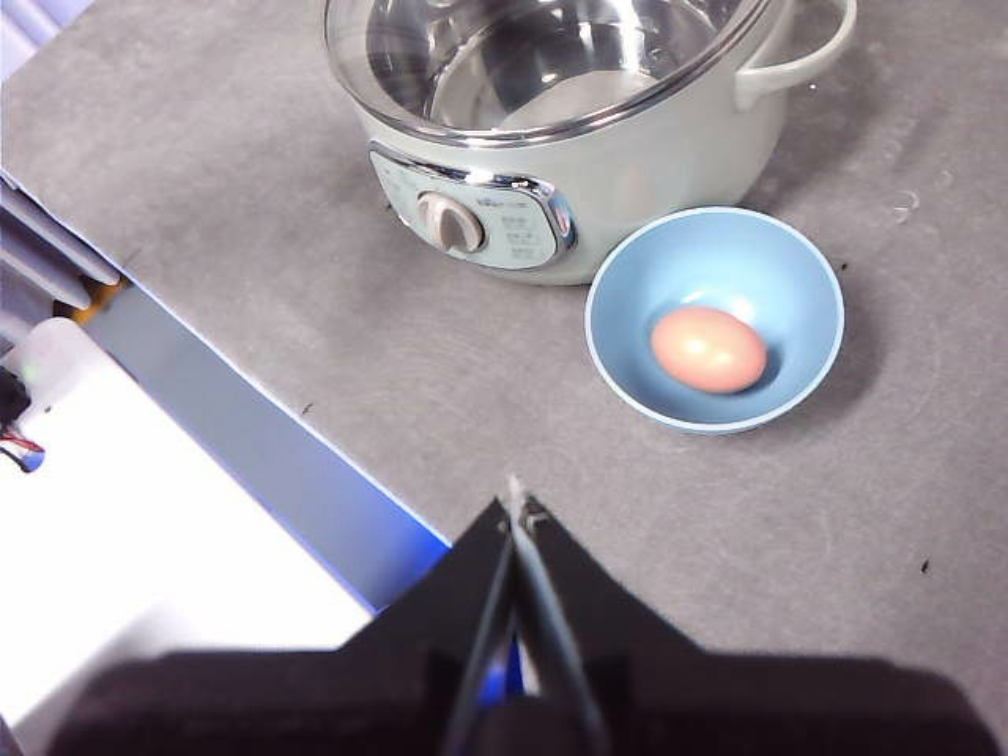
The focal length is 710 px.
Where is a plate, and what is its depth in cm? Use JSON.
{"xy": [630, 347], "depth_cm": 38.5}
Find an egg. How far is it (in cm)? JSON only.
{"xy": [709, 350], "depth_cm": 35.5}
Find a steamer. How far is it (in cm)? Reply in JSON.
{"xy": [630, 174], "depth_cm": 33.8}
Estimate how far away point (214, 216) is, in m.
0.545
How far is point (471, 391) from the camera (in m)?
0.425
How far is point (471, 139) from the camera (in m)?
0.326
